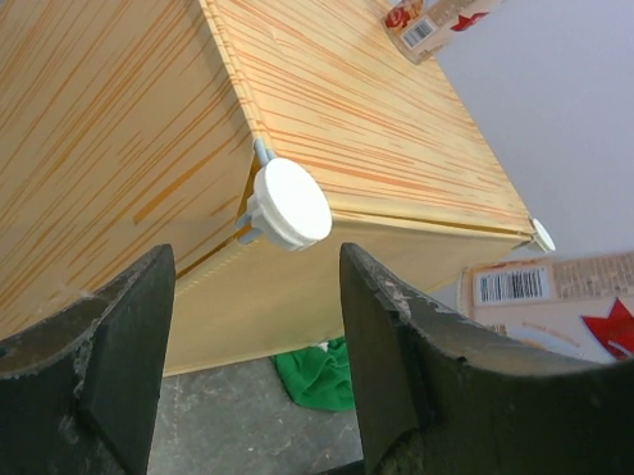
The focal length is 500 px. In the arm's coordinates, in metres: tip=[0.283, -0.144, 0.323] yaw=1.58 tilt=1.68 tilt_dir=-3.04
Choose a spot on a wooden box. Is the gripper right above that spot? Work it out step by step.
Wooden box: at (145, 49)
Spot straight below the gripper: (231, 270)
Offset right in the picture ≈ -0.038 m
Offset up in the picture ≈ 0.149 m
Picture right, in the arm's axes = (cos(yaw), sin(yaw)) = (cos(1.58), sin(1.58)) = (-0.009, 1.000)
Picture up, in the arm's axes = (-sin(yaw), cos(yaw)) = (-1.000, -0.009)
Move = offset right × picture right + offset up × picture up = -0.038 × (-0.009, 1.000) + 0.149 × (-1.000, -0.009) = (-0.149, -0.039) m
Target = tip + move = (0.283, -0.144) + (-0.149, -0.039) = (0.134, -0.183) m
Distance to move = √((-0.149)² + (-0.039)²) = 0.154 m
Lined up (within 0.02 m)? 0.154 ≥ 0.02, so no
